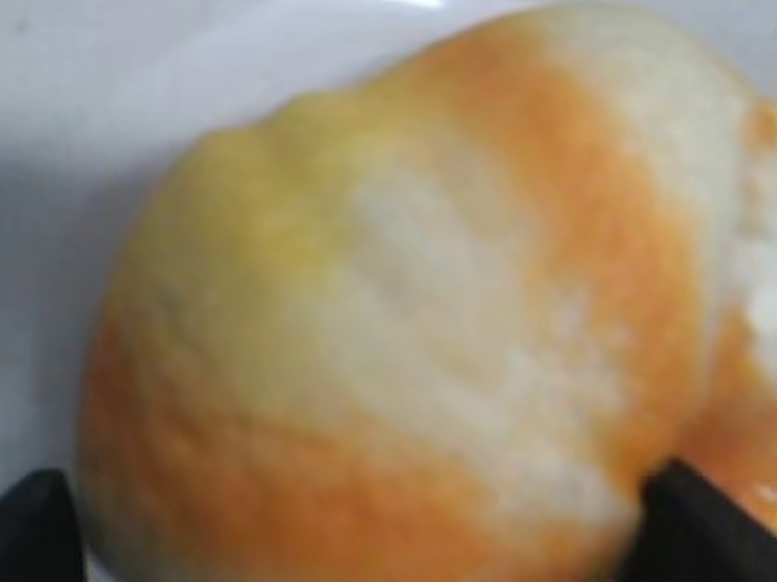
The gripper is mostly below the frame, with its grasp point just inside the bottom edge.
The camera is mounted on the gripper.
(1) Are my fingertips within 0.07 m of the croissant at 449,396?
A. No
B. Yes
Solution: B.
